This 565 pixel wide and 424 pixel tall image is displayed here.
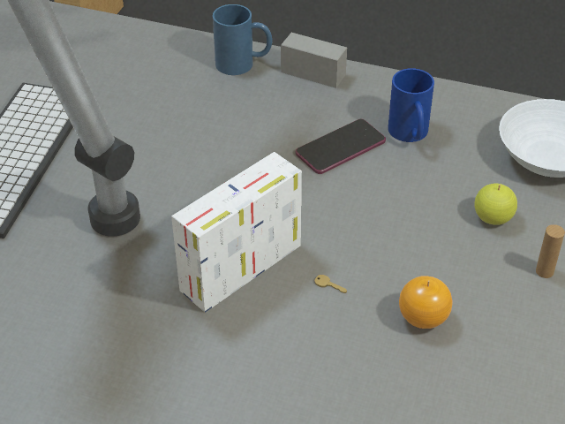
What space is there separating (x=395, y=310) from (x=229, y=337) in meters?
0.239

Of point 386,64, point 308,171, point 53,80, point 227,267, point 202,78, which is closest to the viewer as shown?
point 53,80

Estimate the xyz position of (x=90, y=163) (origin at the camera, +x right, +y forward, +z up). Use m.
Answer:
(-0.278, 1.475, 0.070)

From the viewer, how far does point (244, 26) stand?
70.58 inches

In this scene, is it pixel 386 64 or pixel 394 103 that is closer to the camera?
pixel 394 103

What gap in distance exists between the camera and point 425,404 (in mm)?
1342

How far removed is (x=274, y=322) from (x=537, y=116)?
61.4 cm

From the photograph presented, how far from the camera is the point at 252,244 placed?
145.0cm

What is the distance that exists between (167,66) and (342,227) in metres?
0.516

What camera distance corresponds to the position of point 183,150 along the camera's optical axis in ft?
5.599

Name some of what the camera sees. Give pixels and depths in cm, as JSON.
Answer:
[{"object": "phone", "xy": [340, 146], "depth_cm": 170.1}, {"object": "box", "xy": [237, 230], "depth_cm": 140.5}]

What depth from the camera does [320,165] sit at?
166.6 centimetres

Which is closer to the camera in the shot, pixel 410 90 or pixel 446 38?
pixel 410 90

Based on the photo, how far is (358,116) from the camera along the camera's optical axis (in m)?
1.770

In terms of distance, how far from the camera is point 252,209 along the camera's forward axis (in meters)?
1.402

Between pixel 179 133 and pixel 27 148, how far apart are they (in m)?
0.253

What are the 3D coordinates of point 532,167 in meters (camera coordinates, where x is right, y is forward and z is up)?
(0.395, 1.609, 0.070)

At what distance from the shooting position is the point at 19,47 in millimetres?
1920
